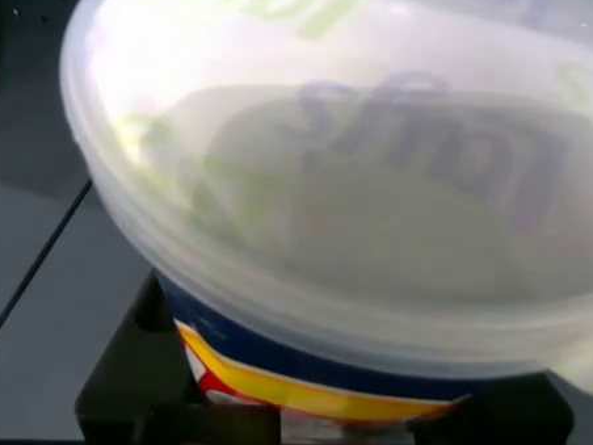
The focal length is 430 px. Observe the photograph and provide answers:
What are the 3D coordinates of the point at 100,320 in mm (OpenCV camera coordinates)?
(-105, 53, 224)

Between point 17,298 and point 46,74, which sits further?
point 46,74

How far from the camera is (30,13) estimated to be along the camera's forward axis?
337 millimetres

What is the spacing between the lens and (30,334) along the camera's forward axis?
21.3 centimetres

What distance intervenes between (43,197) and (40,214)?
0.013 metres

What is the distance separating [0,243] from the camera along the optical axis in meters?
0.238

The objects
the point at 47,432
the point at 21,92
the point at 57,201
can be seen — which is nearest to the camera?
the point at 47,432

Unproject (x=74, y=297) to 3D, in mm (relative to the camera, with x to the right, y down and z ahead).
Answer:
(-122, 41, 228)

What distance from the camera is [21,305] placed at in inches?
8.68

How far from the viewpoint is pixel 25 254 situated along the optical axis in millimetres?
237

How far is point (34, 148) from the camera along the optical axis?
282mm

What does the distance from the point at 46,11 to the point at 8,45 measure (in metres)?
0.042

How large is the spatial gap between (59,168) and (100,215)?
5.0 cm

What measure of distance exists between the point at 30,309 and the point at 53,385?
45mm

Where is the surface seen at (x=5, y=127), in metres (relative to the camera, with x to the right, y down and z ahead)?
(-0.205, -0.067, 0.288)

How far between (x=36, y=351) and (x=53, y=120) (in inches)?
6.77

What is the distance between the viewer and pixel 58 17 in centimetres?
33.5

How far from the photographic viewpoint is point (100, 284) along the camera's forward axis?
0.235 meters

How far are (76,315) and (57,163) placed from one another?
11.4cm

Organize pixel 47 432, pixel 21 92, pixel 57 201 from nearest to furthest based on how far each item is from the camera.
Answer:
pixel 47 432 < pixel 57 201 < pixel 21 92

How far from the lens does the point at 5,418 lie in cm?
18.9
